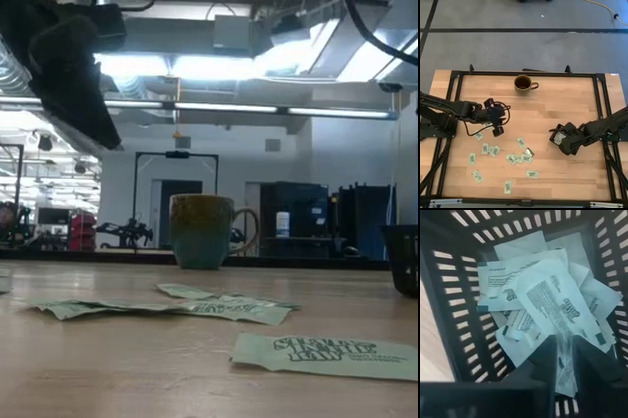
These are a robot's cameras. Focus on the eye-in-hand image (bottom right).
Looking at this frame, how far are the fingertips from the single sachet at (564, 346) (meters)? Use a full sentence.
The distance separating the single sachet at (564, 346) from the fingertips is 0.008 m.
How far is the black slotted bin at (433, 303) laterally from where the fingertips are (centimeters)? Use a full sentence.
The side offset from the fingertips to the black slotted bin at (433, 303) works out to 6.9 cm left.
